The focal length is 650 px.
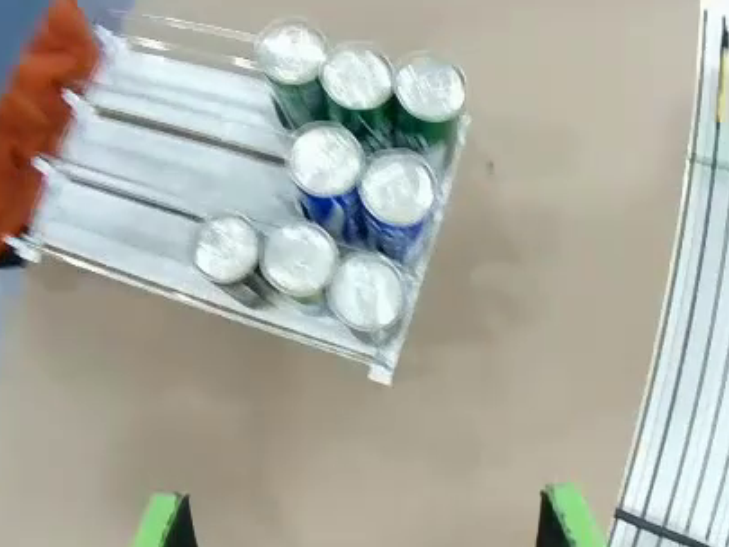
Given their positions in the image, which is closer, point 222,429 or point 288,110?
point 288,110

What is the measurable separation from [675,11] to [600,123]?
7.20 inches

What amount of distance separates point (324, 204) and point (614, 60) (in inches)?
14.26

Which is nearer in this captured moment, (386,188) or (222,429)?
(386,188)

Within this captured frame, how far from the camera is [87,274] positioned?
579 millimetres

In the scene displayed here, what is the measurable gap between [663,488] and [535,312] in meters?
0.279

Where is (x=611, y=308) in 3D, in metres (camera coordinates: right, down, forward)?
(0.221, 0.030, 0.551)

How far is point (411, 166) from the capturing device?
1.427ft

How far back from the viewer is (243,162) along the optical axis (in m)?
0.587

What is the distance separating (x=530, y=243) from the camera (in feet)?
1.858

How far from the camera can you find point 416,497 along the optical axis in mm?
525

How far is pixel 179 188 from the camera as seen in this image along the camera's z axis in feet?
1.919

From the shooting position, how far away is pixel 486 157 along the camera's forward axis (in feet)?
1.919

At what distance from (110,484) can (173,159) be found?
0.310 metres

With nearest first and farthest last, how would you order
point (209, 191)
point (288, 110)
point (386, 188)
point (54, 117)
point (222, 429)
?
point (386, 188) → point (288, 110) → point (222, 429) → point (209, 191) → point (54, 117)

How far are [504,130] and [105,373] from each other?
43.5cm

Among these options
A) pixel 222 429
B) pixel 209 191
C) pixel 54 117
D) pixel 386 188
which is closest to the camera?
pixel 386 188

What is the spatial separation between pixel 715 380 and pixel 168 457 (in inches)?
23.20

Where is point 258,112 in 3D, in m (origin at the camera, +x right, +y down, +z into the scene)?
(-0.101, -0.153, 0.597)

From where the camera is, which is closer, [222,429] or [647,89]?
[222,429]

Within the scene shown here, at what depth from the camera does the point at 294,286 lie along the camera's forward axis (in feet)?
1.442

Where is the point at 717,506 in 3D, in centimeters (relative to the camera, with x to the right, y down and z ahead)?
(40.1, 26.1, 62.4)

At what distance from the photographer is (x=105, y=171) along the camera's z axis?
0.593 metres
